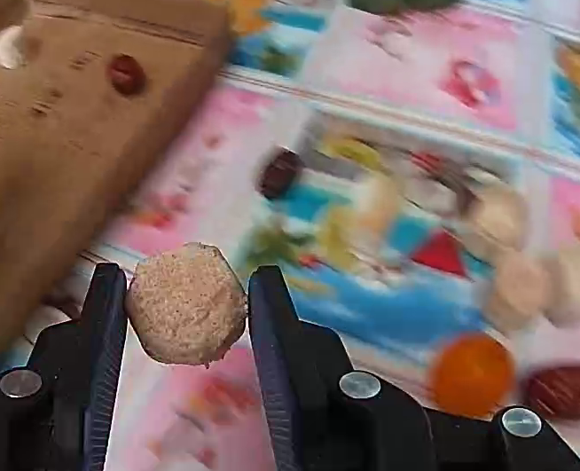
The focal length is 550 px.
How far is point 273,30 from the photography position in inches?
14.41

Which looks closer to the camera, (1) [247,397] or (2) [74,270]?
(1) [247,397]

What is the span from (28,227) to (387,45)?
0.258 metres

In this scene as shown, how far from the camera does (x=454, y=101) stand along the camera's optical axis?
1.056ft

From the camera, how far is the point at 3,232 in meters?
0.261

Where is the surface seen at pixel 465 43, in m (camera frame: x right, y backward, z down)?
(0.129, -0.356, -0.129)

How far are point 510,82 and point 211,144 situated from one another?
0.658 ft

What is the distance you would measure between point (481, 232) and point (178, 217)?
0.493 feet

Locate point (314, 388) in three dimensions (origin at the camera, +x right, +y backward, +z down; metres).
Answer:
(0.005, -0.086, 0.025)

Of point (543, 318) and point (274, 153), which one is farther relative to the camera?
point (274, 153)

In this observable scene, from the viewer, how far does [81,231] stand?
0.809 feet

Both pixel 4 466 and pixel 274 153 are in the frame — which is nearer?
pixel 4 466

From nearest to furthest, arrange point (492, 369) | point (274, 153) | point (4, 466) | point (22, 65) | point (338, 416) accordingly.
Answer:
point (4, 466), point (338, 416), point (492, 369), point (274, 153), point (22, 65)

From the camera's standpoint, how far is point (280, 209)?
10.95 inches

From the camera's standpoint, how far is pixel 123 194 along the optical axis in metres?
0.273

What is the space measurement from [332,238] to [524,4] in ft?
0.910

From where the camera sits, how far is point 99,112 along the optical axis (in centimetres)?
31.3

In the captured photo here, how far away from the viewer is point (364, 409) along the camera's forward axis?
0.081 metres

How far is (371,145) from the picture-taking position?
302 millimetres

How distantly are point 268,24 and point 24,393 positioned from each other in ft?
1.129

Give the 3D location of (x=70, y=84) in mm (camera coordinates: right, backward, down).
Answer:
(-144, -329, -98)

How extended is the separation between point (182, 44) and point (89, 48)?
0.069 meters

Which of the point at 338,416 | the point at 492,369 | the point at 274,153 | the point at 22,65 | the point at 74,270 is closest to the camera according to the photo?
the point at 338,416
